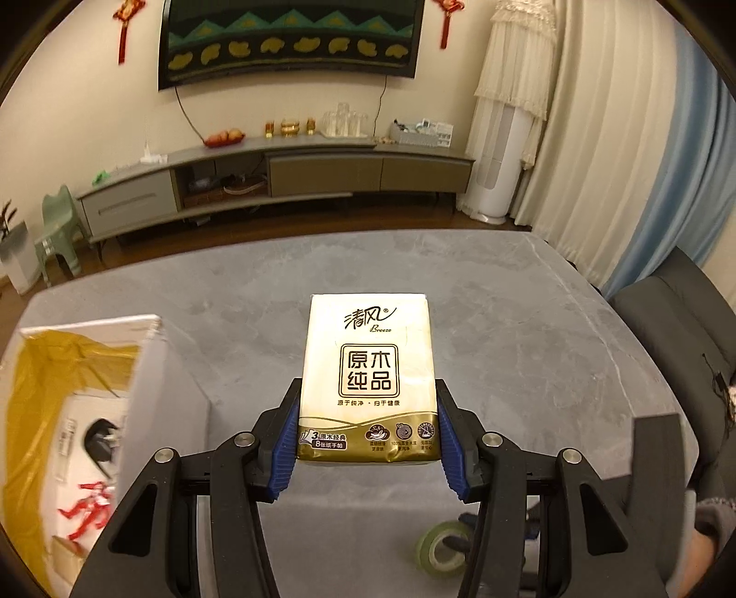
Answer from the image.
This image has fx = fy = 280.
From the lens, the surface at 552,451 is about 23 cm away.
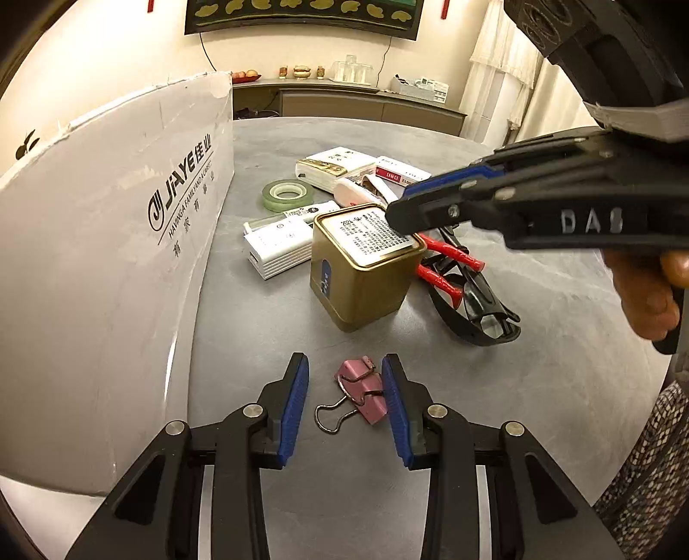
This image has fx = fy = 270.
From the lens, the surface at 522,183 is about 7 cm away.
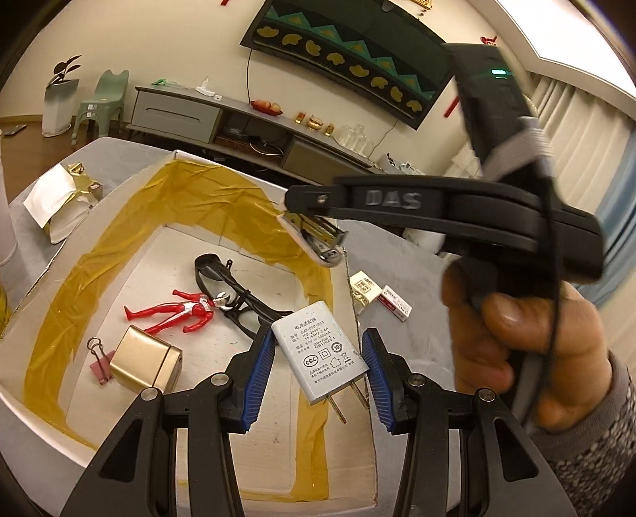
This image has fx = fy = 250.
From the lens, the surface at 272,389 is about 23 cm away.
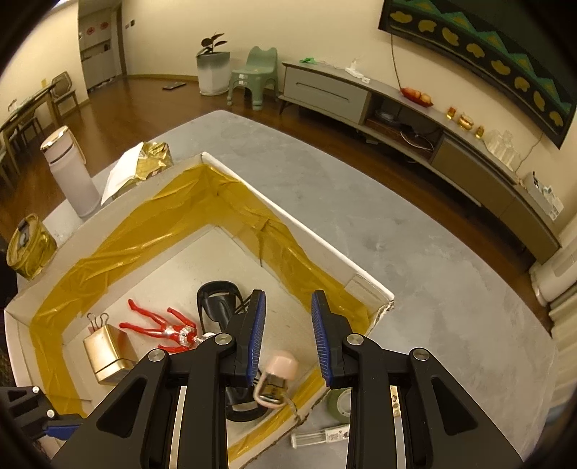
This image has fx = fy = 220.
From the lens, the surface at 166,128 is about 138 cm away.
